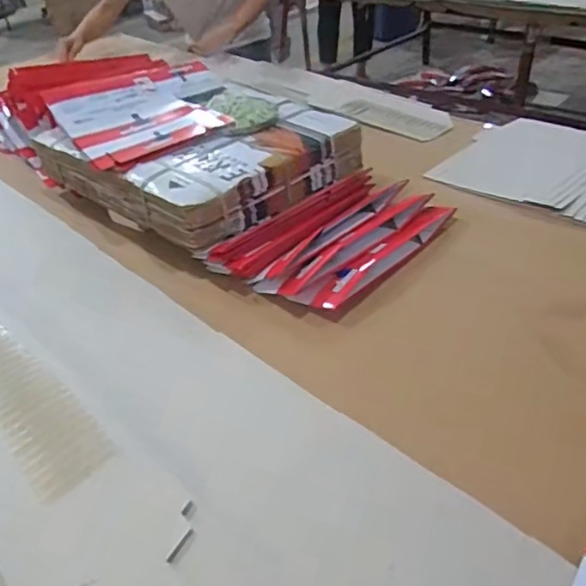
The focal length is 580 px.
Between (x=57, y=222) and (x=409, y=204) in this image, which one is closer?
(x=409, y=204)

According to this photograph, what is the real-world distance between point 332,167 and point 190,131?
26.6 centimetres

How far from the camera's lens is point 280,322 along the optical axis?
2.658ft

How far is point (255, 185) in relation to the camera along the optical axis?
3.088 feet

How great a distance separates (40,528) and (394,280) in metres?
0.54

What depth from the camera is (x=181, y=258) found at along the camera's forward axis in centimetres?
93.8

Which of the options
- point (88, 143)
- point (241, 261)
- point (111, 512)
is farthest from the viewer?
point (88, 143)

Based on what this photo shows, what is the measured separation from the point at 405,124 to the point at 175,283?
0.70 m

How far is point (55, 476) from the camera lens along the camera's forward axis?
0.60 metres

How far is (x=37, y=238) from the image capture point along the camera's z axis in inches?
39.70

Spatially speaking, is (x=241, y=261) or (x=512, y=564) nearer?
(x=512, y=564)

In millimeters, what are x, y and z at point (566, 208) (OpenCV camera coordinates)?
(453, -140, 955)

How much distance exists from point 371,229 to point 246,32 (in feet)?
4.43

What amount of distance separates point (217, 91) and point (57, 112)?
306mm

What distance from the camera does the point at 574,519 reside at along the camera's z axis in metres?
0.54

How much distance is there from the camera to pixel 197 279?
2.959 ft

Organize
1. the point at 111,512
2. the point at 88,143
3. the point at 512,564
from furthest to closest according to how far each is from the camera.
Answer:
1. the point at 88,143
2. the point at 111,512
3. the point at 512,564

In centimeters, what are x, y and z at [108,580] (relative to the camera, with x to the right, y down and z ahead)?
(-16.1, 25.1, 50.5)

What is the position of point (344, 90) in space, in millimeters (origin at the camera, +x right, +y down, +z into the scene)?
(141, -558, 1592)

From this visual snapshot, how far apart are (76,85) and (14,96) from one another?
0.20 m

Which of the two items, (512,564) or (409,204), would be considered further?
(409,204)

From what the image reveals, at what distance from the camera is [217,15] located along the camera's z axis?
193.4cm

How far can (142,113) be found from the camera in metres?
1.09
